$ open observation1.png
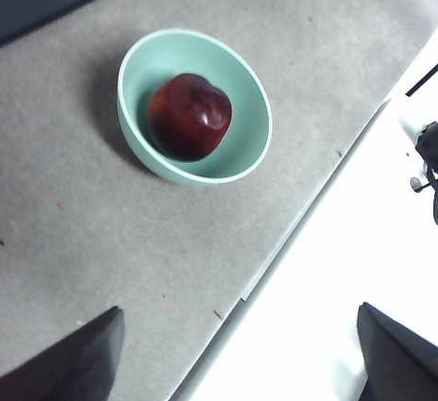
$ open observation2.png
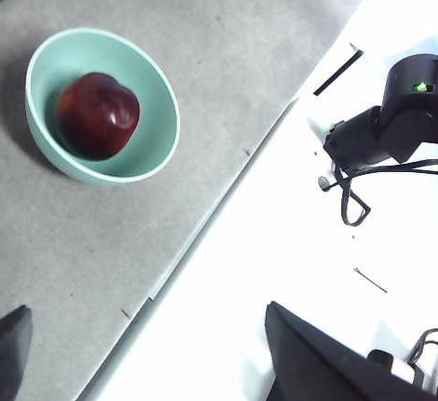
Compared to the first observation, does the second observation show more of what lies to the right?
yes
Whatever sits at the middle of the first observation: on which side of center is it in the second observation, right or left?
left
